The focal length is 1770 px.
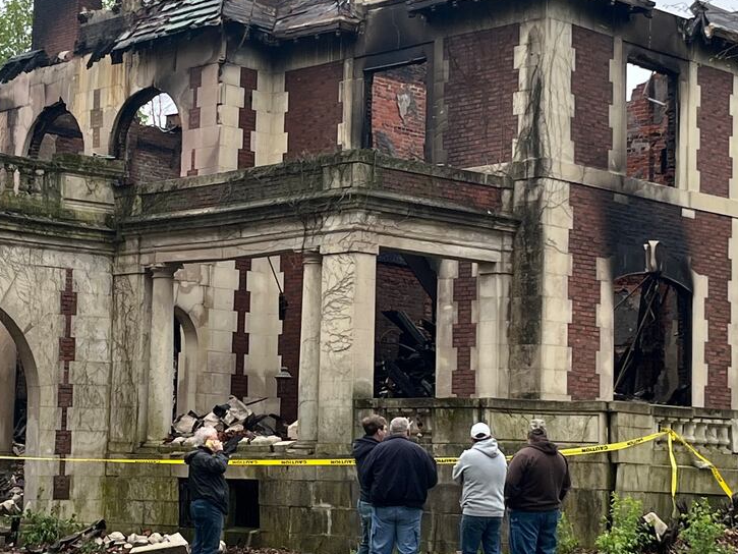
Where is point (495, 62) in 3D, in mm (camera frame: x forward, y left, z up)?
(27649, -1970, 3351)

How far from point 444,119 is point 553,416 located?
6.97m

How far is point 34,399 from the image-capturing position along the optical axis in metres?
26.6

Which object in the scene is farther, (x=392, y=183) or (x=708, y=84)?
(x=708, y=84)

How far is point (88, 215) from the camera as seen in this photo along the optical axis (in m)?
27.2

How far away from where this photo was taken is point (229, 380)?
29.2 metres

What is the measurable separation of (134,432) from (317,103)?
22.1 ft

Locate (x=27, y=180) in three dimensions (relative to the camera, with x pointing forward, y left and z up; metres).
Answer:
(26.85, 5.22, 1.47)

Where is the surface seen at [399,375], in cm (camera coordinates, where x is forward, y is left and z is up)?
(3188, -55, -177)

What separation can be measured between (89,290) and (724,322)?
10.9 m

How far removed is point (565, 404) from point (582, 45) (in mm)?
7316

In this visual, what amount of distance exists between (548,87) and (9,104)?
40.2 feet

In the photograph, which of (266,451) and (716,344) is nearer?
(266,451)

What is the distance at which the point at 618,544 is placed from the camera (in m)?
20.8

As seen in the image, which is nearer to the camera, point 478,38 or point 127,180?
point 478,38

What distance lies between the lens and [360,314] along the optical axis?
2438cm

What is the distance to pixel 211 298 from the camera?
96.2ft

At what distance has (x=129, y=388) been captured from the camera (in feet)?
88.9

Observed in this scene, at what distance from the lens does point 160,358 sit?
88.6 ft

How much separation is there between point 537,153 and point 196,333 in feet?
21.7

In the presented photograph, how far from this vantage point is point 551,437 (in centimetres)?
2287
